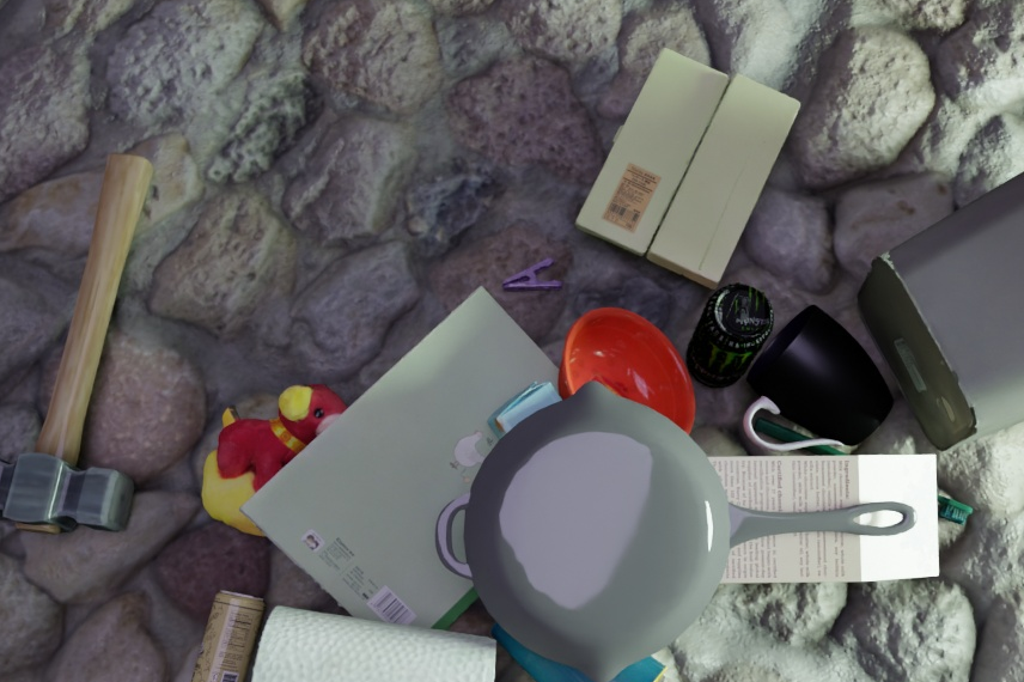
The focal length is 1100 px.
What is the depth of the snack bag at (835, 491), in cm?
85.7
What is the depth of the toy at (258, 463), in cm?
87.2
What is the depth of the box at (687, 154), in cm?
93.5
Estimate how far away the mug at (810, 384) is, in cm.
88.4
